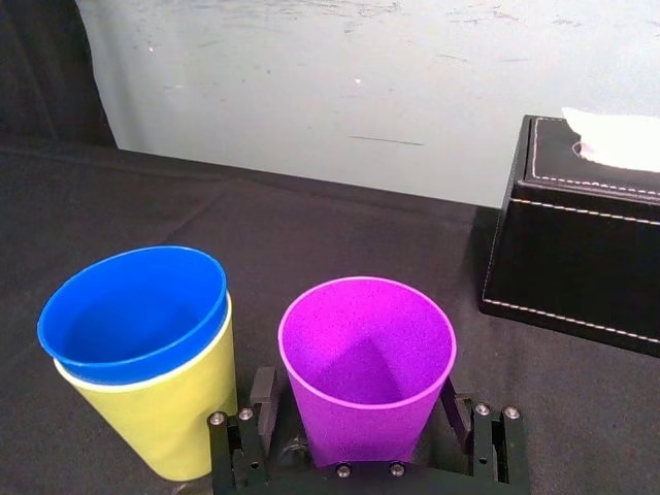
- i need the depth for the purple cup at (366, 361)
Answer in millimetres. Tell me briefly.
- It's roughly 195 mm from the lens.
- i need the depth for the blue cup at (135, 321)
Answer in millimetres. Tell me briefly.
- It's roughly 180 mm from the lens.
- i need the depth for the point at (395, 203)
Answer in millimetres. Tell me briefly.
- It's roughly 389 mm from the lens.
- i need the depth for the point at (116, 283)
Answer in millimetres. Tell me briefly.
- It's roughly 169 mm from the lens.
- i need the depth for the point at (72, 453)
Answer in millimetres. Tell me briefly.
- It's roughly 195 mm from the lens.
- i need the depth for the point at (303, 352)
Answer in millimetres. Tell me briefly.
- It's roughly 171 mm from the lens.
- How far into the scene is the point at (151, 460), counting from the camera? Answer in millimetres. Tell me briefly.
- Somewhere near 170 mm.
- Range to the point at (625, 72)? Answer in millimetres. Tell me briefly.
- 487 mm, roughly.
